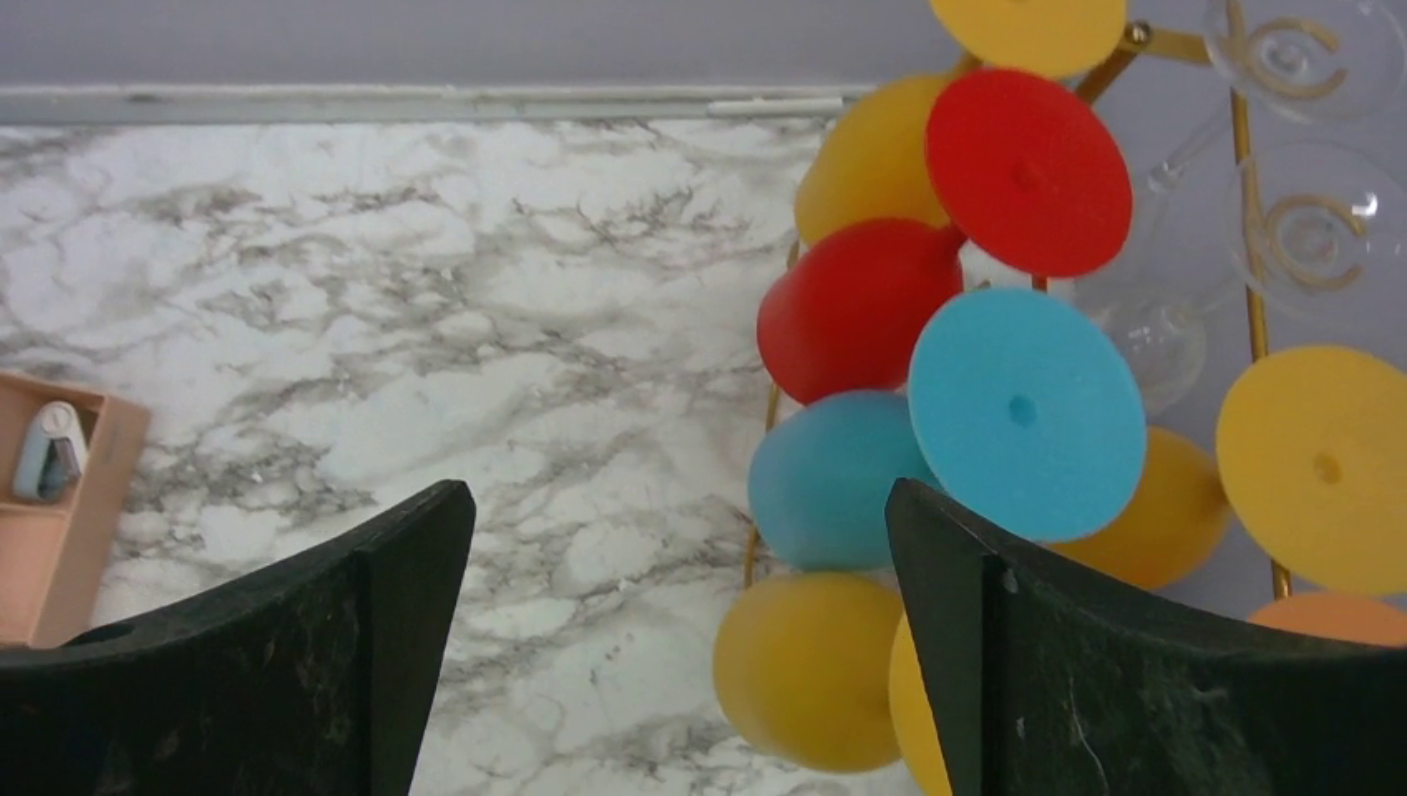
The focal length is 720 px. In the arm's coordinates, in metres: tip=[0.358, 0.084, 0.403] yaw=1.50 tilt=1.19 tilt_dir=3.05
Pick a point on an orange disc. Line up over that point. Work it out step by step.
Orange disc: at (1311, 423)
Going straight down, the gripper lands at: (676, 600)
Error right in the picture ≈ 0.192 m
Error up in the picture ≈ 0.034 m
Picture right, in the arm's axes = (cos(yaw), sin(yaw)) = (cos(1.50), sin(1.50)) = (0.071, 0.997)
Picture up, in the arm's axes = (-sin(yaw), cos(yaw)) = (-0.997, 0.071)
Move = error right × picture right + error up × picture up = 0.192 × (0.071, 0.997) + 0.034 × (-0.997, 0.071) = (-0.020, 0.194) m
New position = tip + move = (0.358, 0.084) + (-0.020, 0.194) = (0.338, 0.278) m
Distance to move = √((-0.020)² + 0.194²) = 0.195 m
Already lined up (within 0.02 m)? 0.195 ≥ 0.02, so no
